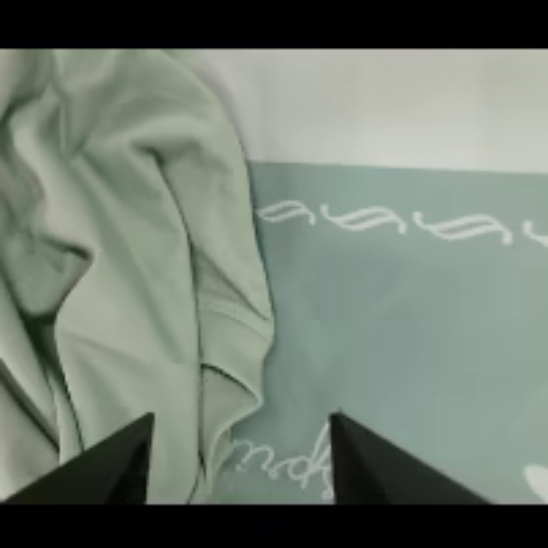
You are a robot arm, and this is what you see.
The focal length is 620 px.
estimated depth of point (356, 242) (inches) = 9.8
camera depth of point (467, 269) (inches) = 9.1
straight-line distance point (492, 137) to point (478, 408) (inches) = 4.1
